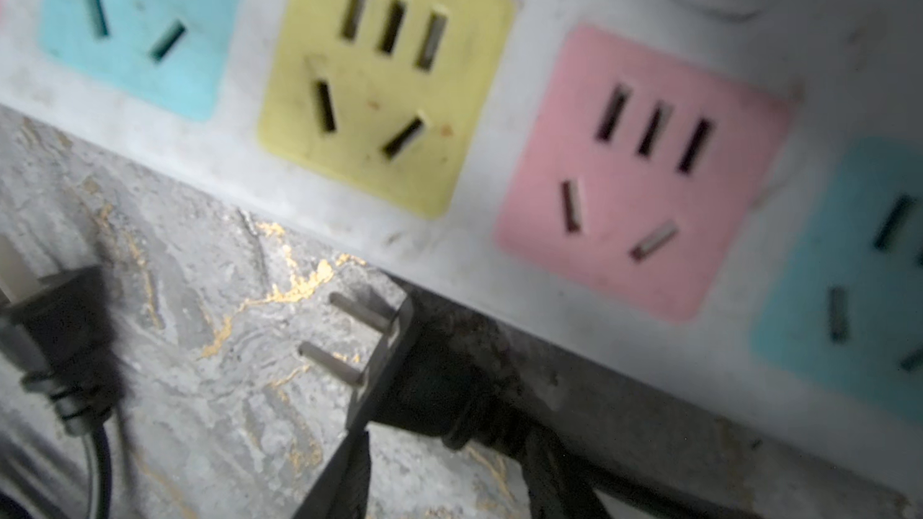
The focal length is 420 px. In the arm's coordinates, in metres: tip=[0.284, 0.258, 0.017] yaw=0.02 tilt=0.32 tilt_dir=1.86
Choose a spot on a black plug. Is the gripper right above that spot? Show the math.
Black plug: pixel (422, 364)
Where the gripper would land: (454, 453)
Error right in the image ≈ -0.007 m
Error up in the image ≈ 0.021 m
Image right, in the arm's axes = (cos(yaw), sin(yaw)) = (cos(0.02), sin(0.02)) = (1.000, 0.020)
Image up, in the arm's axes = (-sin(yaw), cos(yaw)) = (-0.020, 1.000)
Move = error right * image right + error up * image up = -0.007 * (1.000, 0.020) + 0.021 * (-0.020, 1.000) = (-0.007, 0.021) m
Target = tip + move = (0.284, 0.258) + (-0.007, 0.021) = (0.277, 0.279) m
Distance to move = sqrt((-0.007)^2 + 0.021^2) = 0.022 m
Lined up (within 0.02 m)? 0.022 >= 0.02, so no
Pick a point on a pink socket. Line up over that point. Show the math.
Pink socket: pixel (642, 169)
Where the gripper would land: (454, 453)
Error right in the image ≈ 0.029 m
Error up in the image ≈ 0.062 m
Image right, in the arm's axes = (cos(yaw), sin(yaw)) = (cos(0.02), sin(0.02)) = (1.000, 0.020)
Image up, in the arm's axes = (-sin(yaw), cos(yaw)) = (-0.020, 1.000)
Move = error right * image right + error up * image up = 0.029 * (1.000, 0.020) + 0.062 * (-0.020, 1.000) = (0.028, 0.063) m
Target = tip + move = (0.284, 0.258) + (0.028, 0.063) = (0.312, 0.321) m
Distance to move = sqrt(0.028^2 + 0.063^2) = 0.069 m
Lined up to begin with (within 0.02 m)? 0.069 >= 0.02, so no
